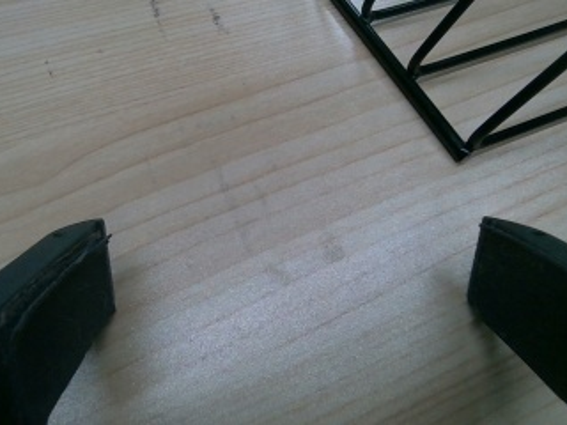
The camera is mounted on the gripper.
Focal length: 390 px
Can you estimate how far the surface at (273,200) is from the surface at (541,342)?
Approximately 7.1 centimetres.
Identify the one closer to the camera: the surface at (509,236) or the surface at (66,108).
The surface at (509,236) is nearer.
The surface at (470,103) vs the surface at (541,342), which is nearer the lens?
The surface at (541,342) is the nearer one.
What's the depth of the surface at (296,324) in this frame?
About 10.1 centimetres.
